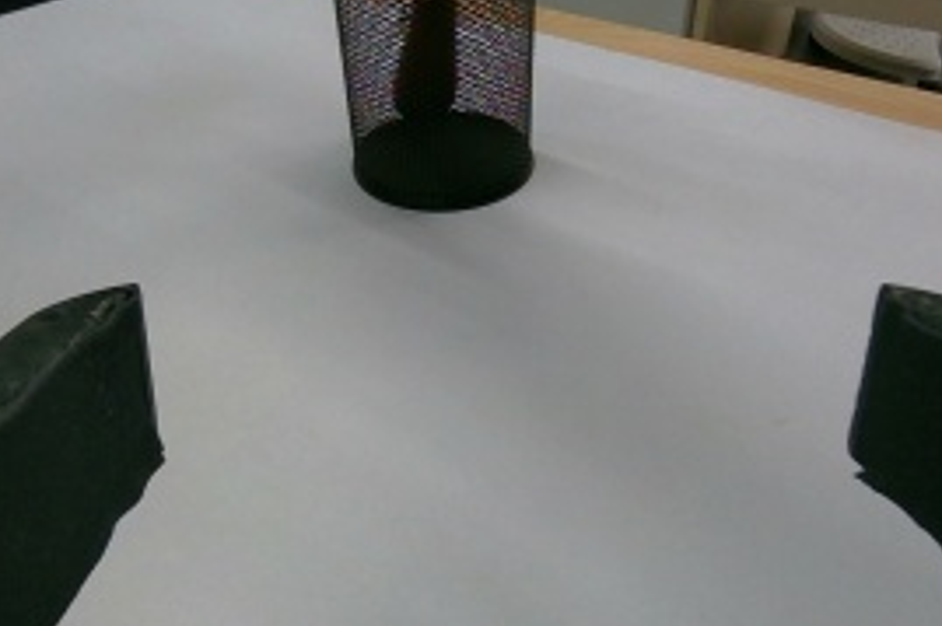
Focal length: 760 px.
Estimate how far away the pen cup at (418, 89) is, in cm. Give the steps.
Physical size ≈ 7.4 cm
Opposite edges: (348, 92), (530, 86)
Size in pixels = √((530 - 348)² + (92 - 86)²) = 182 px
Distance from the camera = focal length · physical size / size in pixels = 760 · 7.4 / 182 = 30.9 cm
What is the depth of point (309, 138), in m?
0.381
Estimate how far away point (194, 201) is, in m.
0.338
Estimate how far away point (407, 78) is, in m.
0.290
